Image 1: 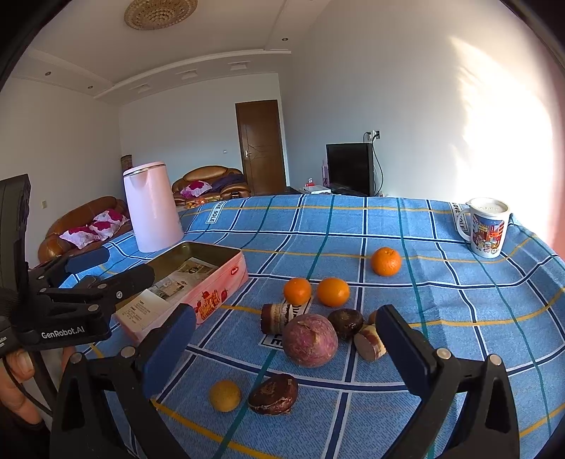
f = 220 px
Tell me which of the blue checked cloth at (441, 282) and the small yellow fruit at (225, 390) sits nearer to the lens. the small yellow fruit
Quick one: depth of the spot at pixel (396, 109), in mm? 1199 mm
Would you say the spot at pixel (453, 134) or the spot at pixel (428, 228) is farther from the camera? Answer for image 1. the spot at pixel (453, 134)
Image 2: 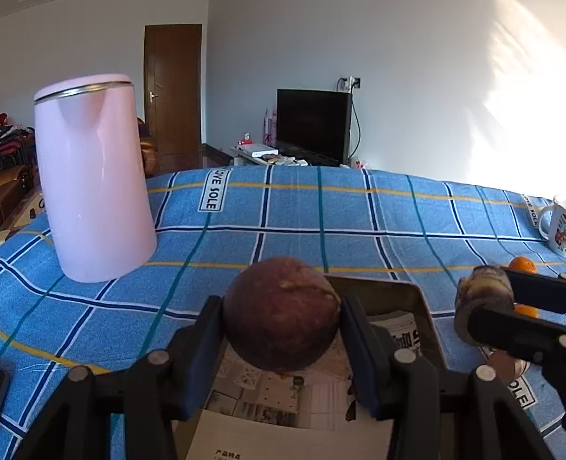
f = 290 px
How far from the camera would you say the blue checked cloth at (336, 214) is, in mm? 396 mm
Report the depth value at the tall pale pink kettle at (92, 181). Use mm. 232 mm
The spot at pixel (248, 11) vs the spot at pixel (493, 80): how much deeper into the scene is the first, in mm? 1530 mm
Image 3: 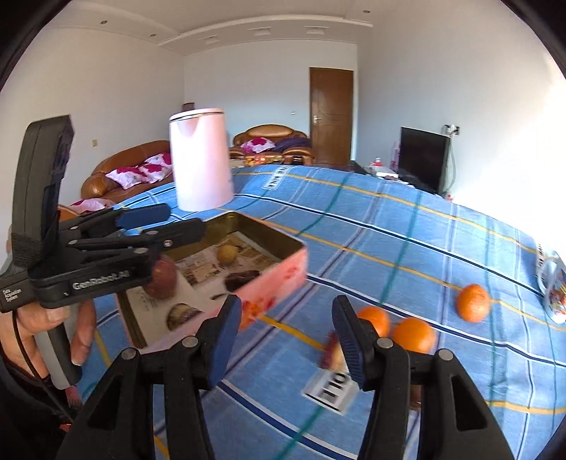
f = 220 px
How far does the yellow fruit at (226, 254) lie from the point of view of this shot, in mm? 270 mm
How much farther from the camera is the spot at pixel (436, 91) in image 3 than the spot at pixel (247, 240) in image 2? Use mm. 811 mm
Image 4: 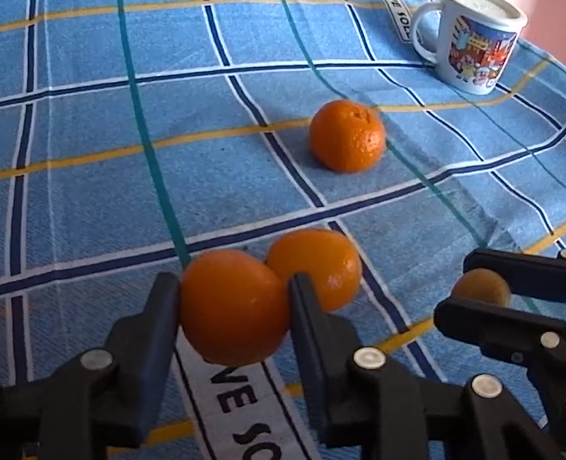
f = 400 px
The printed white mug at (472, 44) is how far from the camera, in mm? 331 mm
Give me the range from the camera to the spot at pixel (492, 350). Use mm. 124 mm
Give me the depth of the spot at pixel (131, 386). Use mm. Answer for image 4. 73 mm
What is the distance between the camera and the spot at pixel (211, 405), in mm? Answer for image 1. 143 mm
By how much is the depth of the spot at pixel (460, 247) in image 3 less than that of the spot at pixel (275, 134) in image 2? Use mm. 2003 mm
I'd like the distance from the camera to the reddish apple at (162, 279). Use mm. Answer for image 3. 209 mm
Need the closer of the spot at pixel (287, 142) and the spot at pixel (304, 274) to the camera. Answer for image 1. the spot at pixel (304, 274)
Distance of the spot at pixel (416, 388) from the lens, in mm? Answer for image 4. 74 mm
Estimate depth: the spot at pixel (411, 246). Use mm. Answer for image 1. 360 mm
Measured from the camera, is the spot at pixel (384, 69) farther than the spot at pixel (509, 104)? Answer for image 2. yes
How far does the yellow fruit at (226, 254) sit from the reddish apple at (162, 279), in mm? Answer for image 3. 90 mm
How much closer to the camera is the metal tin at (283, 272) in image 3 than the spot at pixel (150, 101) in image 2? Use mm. 3310 mm
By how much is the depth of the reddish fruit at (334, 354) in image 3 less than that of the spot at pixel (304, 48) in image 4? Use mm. 195 mm
